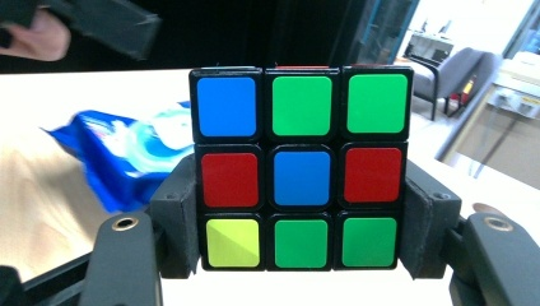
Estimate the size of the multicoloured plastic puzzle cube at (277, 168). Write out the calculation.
True span ≈ 5.9 cm
Opposite edges: (196, 169), (403, 167)
Apparent span = √((403 − 196)² + (169 − 167)²) = 207 px
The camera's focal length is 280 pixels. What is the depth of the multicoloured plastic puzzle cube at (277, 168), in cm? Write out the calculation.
Depth = focal length × true span ÷ apparent span = 280 × 5.9 ÷ 207 = 8.0 cm
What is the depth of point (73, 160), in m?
0.262
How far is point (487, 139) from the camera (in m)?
1.272
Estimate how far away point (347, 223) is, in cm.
8.2
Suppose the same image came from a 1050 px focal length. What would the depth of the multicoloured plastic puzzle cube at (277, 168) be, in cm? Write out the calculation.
Depth = focal length × true span ÷ apparent span = 1050 × 5.9 ÷ 207 = 29.9 cm
